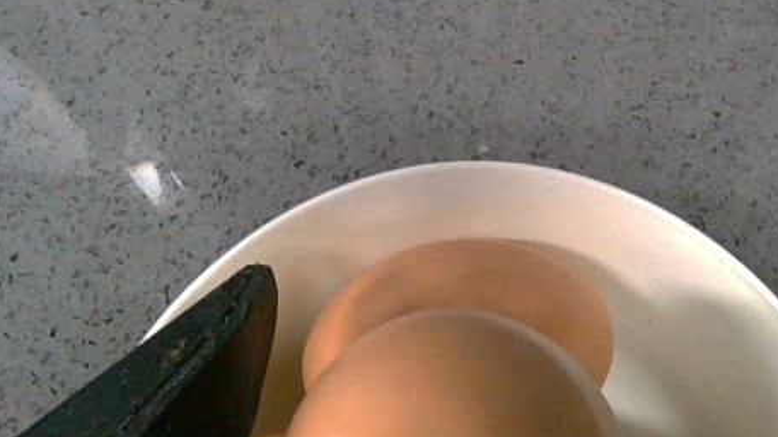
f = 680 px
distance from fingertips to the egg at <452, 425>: 2.5 centimeters
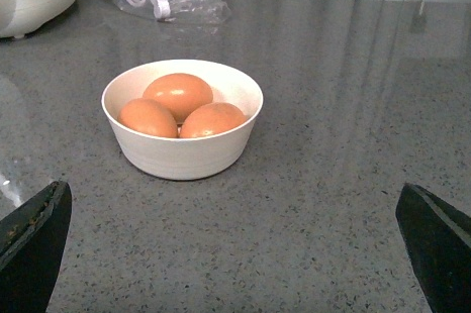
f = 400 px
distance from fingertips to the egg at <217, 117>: 17.9 centimeters
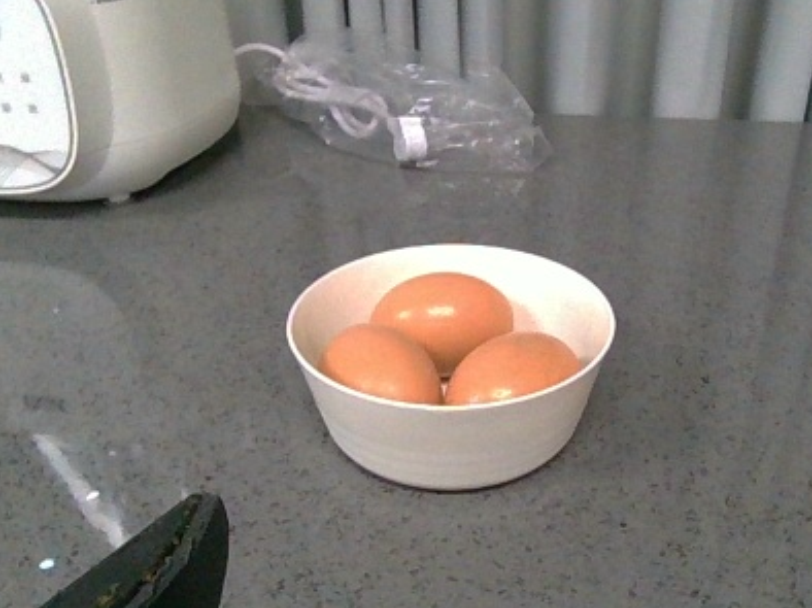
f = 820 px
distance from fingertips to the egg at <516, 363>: 17.9 centimeters
